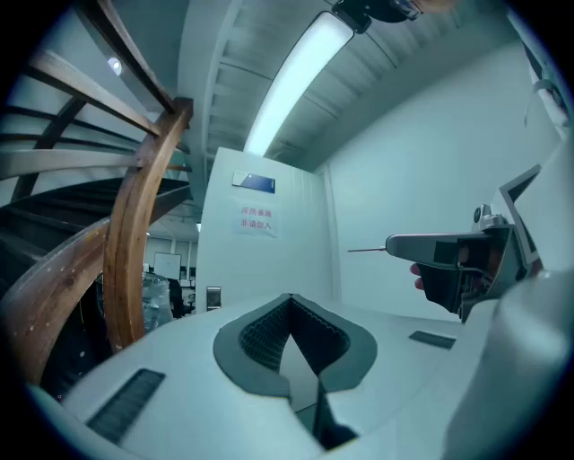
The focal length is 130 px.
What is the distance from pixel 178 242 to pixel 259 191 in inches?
172.60

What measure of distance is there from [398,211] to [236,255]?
897 mm

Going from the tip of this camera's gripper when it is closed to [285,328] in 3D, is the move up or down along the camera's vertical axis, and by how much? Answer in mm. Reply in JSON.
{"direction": "down", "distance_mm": 26}

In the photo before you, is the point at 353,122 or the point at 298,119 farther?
the point at 298,119

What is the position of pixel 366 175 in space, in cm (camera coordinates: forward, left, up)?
(78.6, -50.8, 35.0)

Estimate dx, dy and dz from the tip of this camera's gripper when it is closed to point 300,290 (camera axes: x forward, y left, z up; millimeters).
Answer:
(697, -68, -335)

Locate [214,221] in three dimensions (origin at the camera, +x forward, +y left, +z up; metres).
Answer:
(0.671, 0.395, 0.040)

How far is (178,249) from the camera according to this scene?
3.558 metres

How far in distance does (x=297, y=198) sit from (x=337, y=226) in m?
0.360

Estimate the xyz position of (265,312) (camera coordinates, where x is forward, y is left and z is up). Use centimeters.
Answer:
(7.7, 1.4, -5.3)

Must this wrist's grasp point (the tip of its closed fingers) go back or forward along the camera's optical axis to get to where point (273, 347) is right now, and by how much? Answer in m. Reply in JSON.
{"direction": "back", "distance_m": 0.033}

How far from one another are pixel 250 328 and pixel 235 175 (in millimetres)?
867

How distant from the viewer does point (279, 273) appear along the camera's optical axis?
77.4 centimetres

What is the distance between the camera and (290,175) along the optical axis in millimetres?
974

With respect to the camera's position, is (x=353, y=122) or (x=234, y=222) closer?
(x=234, y=222)

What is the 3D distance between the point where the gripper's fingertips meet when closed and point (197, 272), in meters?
0.675

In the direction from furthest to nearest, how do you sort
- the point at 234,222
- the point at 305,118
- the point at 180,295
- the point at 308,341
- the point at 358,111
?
the point at 180,295 → the point at 305,118 → the point at 358,111 → the point at 234,222 → the point at 308,341

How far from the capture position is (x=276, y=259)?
786 mm

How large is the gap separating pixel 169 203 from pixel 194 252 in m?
3.404

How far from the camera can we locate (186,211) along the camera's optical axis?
109.49 inches

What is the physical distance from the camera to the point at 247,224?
2.462 ft

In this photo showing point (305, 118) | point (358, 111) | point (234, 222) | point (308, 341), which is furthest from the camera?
point (305, 118)

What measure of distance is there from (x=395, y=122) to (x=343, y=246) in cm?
90.3

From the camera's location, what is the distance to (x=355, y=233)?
826 mm

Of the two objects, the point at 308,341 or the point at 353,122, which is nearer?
the point at 308,341

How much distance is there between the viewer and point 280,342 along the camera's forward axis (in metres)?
0.084

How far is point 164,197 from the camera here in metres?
0.935
